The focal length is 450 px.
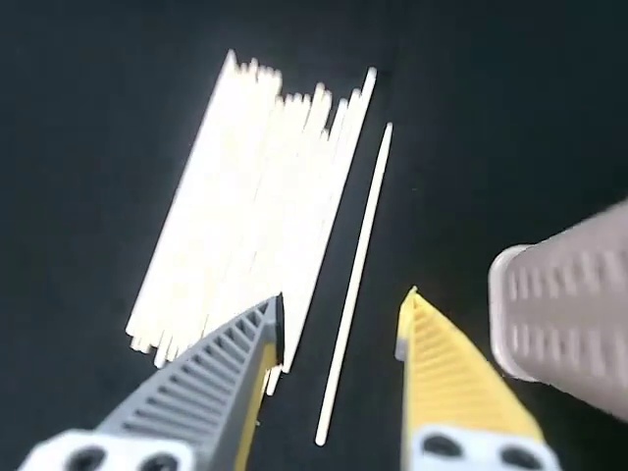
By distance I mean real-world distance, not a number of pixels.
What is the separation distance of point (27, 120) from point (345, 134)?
8.47 inches

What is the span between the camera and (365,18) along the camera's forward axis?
28.4cm

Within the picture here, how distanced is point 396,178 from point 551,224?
0.089 m

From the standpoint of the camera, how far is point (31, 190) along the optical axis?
0.294 m

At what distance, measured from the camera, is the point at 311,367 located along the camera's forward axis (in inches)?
10.06

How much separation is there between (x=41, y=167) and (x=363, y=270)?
0.724 feet

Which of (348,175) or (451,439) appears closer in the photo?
(451,439)

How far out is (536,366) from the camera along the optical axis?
0.202 meters

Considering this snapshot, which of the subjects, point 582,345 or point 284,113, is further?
point 284,113

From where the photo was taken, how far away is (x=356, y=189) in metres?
0.266

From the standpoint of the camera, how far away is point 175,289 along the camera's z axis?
10.64 inches

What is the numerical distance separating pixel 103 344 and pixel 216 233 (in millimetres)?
97

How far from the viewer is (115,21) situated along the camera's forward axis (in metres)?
0.308

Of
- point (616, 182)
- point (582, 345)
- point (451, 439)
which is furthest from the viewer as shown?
point (616, 182)

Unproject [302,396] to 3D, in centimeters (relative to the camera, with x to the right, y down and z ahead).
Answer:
(0.0, 9.5, 25.4)

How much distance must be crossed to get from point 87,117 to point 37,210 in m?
0.069

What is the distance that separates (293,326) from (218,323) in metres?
0.045

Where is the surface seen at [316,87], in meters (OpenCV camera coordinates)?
(0.008, -0.089, 0.280)

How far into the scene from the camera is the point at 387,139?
0.269 meters

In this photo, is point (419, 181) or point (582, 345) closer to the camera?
point (582, 345)

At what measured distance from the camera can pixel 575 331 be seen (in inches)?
6.33

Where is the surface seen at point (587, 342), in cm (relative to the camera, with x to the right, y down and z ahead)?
(9.7, 3.9, 15.3)

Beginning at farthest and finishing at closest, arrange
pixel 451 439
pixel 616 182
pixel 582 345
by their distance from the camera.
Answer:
pixel 616 182 → pixel 582 345 → pixel 451 439
